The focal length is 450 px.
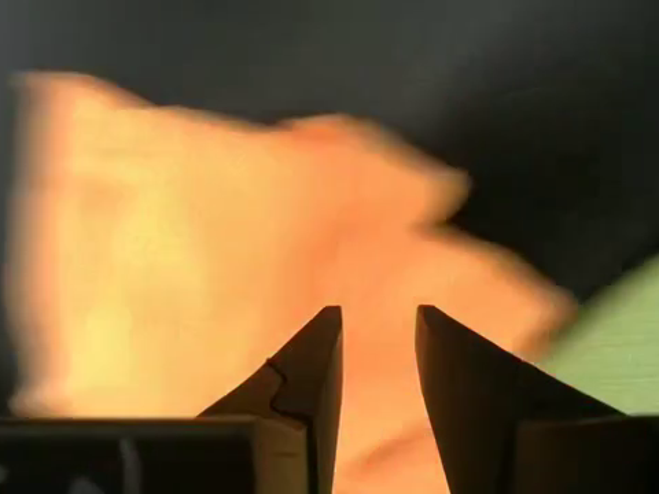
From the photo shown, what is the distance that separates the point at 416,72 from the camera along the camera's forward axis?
151mm

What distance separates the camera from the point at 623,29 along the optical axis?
5.27 inches

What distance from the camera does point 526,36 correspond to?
0.141 metres

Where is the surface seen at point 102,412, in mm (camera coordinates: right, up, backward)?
(-89, -65, -173)

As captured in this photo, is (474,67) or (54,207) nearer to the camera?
(474,67)

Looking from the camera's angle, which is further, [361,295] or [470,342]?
[361,295]

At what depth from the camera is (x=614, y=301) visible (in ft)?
0.471

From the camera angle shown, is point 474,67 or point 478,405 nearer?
point 478,405

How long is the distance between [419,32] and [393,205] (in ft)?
0.195

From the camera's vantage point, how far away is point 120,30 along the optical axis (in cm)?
17.2

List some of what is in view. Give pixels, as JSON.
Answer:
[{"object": "orange towel", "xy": [172, 247]}]

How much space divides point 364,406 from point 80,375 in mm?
114

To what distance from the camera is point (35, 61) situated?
0.600 ft

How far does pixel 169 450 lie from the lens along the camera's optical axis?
0.036 m

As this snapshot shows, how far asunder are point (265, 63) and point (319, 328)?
0.365 ft

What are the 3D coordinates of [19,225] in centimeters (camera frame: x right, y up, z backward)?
(-14.0, 1.0, -20.3)

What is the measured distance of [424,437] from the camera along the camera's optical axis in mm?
151

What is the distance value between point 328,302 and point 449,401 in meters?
0.068
